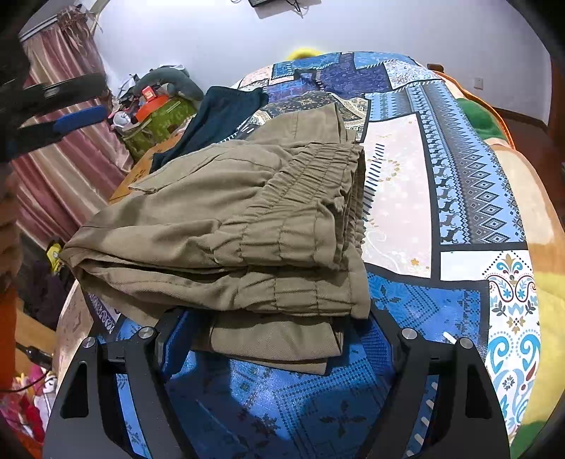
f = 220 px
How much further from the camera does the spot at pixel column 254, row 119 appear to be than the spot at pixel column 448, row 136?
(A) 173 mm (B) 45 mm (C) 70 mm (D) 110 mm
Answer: A
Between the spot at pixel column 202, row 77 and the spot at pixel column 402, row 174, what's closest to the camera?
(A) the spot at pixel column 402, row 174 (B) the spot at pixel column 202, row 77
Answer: A
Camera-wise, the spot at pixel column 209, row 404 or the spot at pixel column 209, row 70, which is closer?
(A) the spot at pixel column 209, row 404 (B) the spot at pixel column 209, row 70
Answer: A
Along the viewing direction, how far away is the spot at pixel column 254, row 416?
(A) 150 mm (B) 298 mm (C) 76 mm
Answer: C
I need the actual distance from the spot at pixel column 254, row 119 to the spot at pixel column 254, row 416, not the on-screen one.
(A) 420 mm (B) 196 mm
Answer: A
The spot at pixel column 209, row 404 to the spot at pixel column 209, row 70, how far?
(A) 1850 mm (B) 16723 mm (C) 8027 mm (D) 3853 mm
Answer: A
